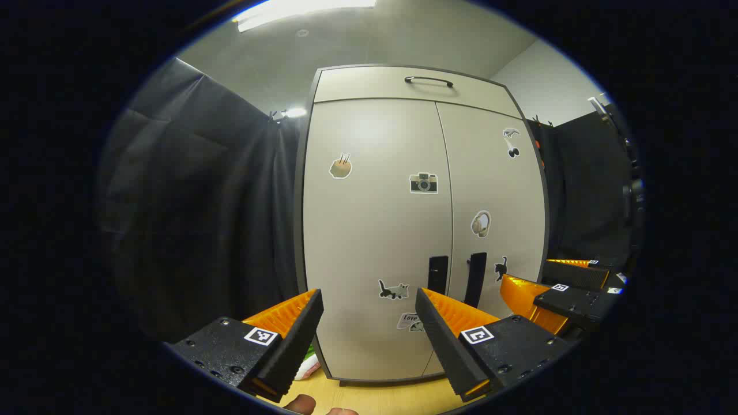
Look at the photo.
the surface at (413, 236) depth (from camera) ... 28 cm
the surface at (445, 266) ↔ the surface at (331, 168) distance ... 26 cm
nearer the camera, the surface at (224, 143) or the surface at (489, 307) ... The surface at (489, 307)
camera range to the surface at (331, 168) ... 28 cm
the surface at (520, 203) depth (from camera) ... 27 cm
depth to the surface at (241, 188) ... 60 cm
